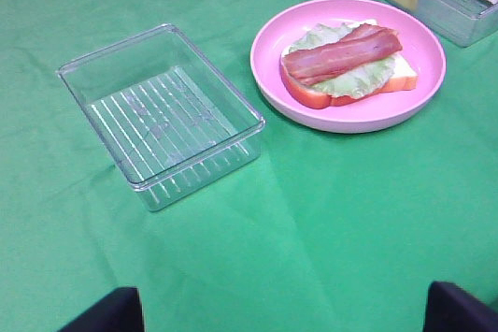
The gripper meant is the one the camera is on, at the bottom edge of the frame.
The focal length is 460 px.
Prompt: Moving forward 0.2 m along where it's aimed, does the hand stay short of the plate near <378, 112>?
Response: Yes

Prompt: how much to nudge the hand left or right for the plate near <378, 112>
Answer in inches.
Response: Approximately 4.3 in right.

